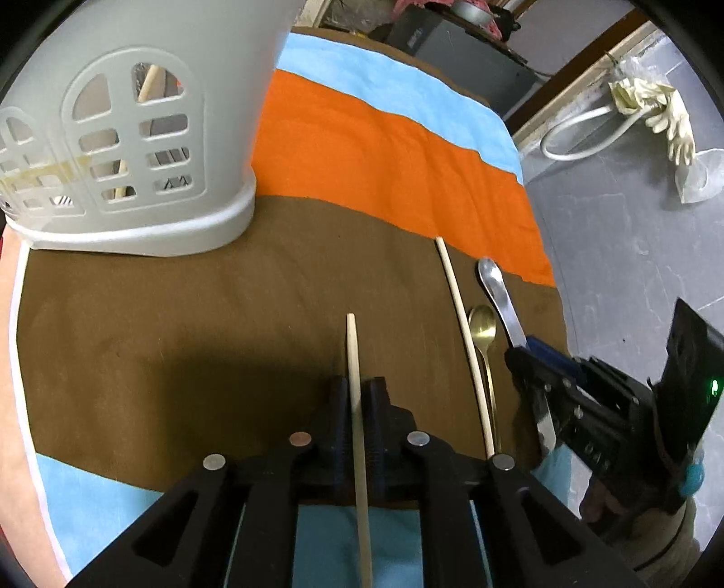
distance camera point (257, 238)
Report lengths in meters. Approximately 0.132 meters.
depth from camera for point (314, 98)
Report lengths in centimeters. Close to 17.8 centimeters.
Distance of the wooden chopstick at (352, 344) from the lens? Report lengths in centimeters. About 12.6 centimeters.
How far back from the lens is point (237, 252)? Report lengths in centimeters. Estimated at 12.6 centimeters.
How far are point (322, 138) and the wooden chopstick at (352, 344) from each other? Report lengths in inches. Straight line: 5.8 inches.
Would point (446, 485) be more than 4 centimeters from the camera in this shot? yes
